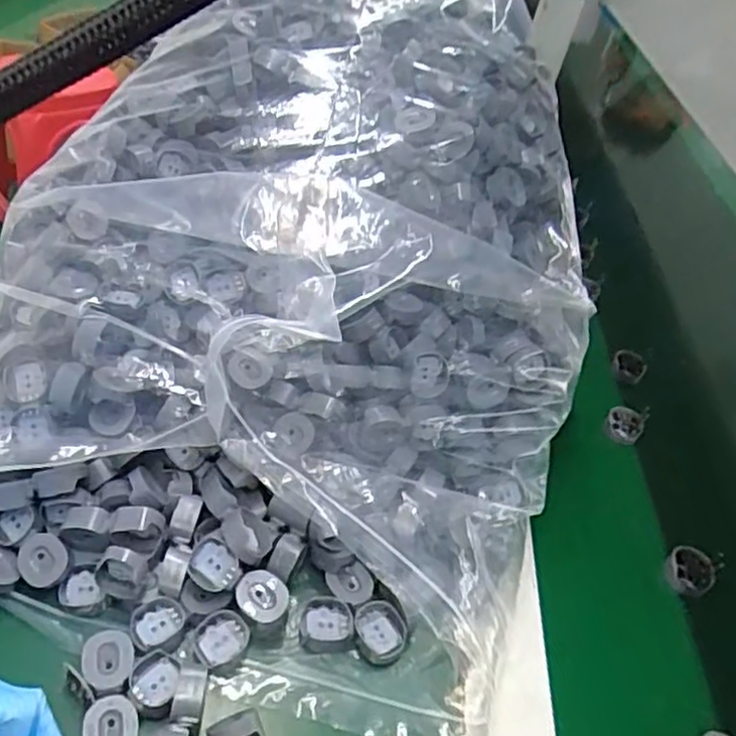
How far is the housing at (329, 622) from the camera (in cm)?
37.0
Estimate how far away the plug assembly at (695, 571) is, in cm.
42.9
